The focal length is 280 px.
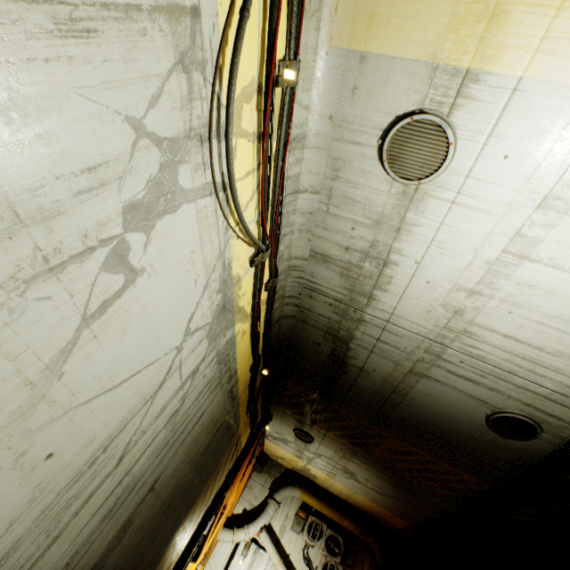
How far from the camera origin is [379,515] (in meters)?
12.0

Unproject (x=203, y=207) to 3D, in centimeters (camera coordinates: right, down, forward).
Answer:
(-74, -70, 260)

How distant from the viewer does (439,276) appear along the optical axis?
4297 mm

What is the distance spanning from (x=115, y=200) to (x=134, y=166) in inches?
9.9

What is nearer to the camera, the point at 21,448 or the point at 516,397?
the point at 21,448

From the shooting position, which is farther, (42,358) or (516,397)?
(516,397)

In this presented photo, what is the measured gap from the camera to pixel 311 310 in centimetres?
609

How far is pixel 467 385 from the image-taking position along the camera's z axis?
5.36 metres

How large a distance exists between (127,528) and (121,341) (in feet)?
10.3

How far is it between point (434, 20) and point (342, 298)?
12.9 ft

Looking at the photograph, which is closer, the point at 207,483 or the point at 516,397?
the point at 516,397

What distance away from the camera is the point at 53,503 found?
7.58 feet

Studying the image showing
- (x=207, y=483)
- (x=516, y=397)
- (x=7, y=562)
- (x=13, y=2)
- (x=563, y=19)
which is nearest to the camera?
(x=13, y=2)

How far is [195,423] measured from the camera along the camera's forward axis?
4.44m

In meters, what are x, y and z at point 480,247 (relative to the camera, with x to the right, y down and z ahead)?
(2.60, -0.50, 3.78)

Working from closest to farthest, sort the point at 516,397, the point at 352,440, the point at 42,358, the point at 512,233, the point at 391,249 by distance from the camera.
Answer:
1. the point at 42,358
2. the point at 512,233
3. the point at 391,249
4. the point at 516,397
5. the point at 352,440

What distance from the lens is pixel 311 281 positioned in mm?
5586

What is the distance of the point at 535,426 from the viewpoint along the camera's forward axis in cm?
508

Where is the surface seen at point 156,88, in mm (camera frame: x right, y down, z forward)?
(-790, -1206, 1750)

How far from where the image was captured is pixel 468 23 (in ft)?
8.70

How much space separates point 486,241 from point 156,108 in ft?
13.0

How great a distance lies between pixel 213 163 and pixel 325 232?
2.72m

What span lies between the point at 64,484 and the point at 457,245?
4.96m
